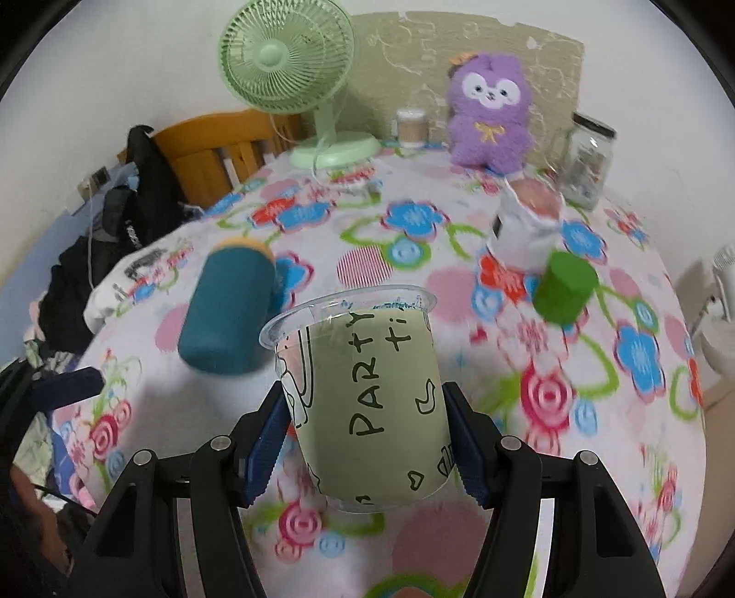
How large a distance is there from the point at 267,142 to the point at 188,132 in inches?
11.16

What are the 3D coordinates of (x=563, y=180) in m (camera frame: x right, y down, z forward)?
(0.299, -0.203, 0.313)

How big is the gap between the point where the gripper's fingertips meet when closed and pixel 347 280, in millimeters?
142

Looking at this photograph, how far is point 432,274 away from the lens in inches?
9.75

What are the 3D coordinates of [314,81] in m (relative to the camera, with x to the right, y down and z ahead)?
(-0.069, -0.321, 0.287)

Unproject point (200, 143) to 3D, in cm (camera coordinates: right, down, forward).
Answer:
(-47.2, -49.1, 59.7)

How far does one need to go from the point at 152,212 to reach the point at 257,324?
827 millimetres

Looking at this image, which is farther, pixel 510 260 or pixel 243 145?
pixel 243 145

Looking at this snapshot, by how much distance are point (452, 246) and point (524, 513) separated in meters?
0.257

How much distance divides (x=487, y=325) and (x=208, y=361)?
0.692ft

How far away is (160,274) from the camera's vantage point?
0.297 meters

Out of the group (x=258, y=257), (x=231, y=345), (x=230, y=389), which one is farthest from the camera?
(x=258, y=257)

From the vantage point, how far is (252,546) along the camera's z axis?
12.3cm

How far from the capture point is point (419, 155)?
1.417 feet

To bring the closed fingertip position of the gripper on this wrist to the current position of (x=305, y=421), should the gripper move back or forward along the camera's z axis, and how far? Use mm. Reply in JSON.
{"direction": "back", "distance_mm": 42}

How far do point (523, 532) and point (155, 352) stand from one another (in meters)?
0.303

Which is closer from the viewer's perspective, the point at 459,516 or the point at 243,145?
the point at 459,516

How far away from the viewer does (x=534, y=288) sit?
0.752 feet

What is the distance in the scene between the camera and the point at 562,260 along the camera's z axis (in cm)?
18.7

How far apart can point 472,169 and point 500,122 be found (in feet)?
0.314

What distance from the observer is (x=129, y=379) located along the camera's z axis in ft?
0.668

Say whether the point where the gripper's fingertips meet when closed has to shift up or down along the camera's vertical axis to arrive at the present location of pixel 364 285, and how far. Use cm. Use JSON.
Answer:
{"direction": "up", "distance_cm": 6.2}

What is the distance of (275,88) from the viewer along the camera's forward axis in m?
0.289

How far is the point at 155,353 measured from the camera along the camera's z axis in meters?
0.221

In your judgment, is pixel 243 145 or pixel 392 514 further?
pixel 243 145

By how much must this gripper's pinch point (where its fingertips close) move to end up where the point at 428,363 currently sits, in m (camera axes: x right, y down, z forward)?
(0.020, -0.020, -0.036)

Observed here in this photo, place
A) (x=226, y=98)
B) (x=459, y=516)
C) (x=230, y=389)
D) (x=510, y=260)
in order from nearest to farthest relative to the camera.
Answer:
(x=459, y=516) → (x=230, y=389) → (x=510, y=260) → (x=226, y=98)
